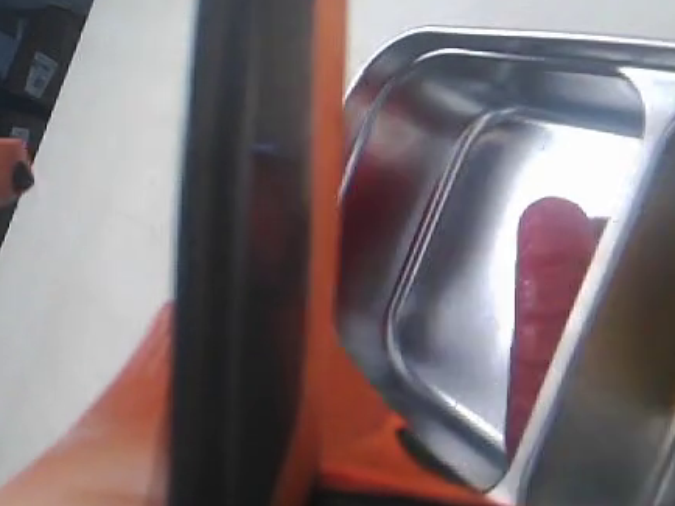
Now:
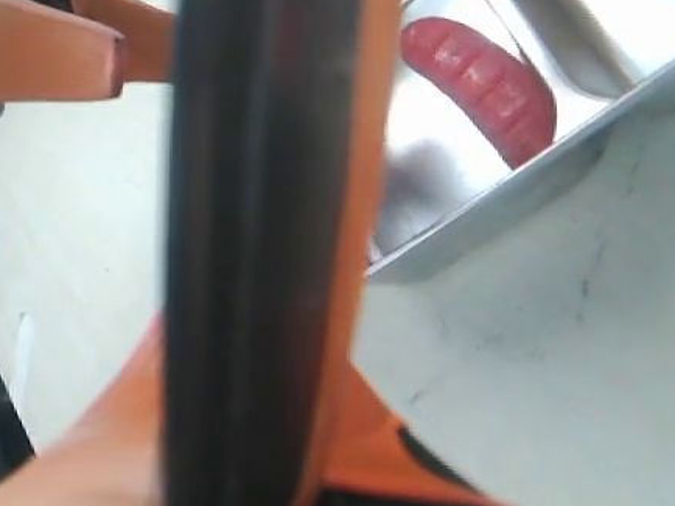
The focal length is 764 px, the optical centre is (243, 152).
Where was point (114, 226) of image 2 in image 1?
hidden
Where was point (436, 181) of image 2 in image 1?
[440, 358]
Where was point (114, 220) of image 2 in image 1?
hidden
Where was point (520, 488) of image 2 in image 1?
out of view
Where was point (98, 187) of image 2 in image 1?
hidden
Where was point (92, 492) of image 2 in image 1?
on the gripper
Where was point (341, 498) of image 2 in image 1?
on the gripper
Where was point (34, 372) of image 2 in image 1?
out of view
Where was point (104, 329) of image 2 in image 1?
out of view
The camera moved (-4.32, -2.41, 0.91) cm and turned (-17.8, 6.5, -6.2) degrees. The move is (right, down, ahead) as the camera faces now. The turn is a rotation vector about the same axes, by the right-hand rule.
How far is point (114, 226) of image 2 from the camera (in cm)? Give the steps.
Match in image 1: hidden, so can't triangulate
Estimated depth ≈ 51.3 cm
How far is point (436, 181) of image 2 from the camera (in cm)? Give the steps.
Match in image 1: (440, 358)
Lens distortion: small
Corrected for the turn = (440, 358) rotated by (17.8, -6.5, 6.2) degrees = (335, 129)
Parallax in x = 335 − 436 = -101 px
Pixels from centre = 335 − 243 = 92 px
Depth = (focal length × move right − pixels from centre × move ahead) / parallax = (764 × (-4.32) − 92 × 0.91) / (-101) = (-3300.48 − 83.72) / (-101) = -3384.2 / (-101) = 33.5 cm
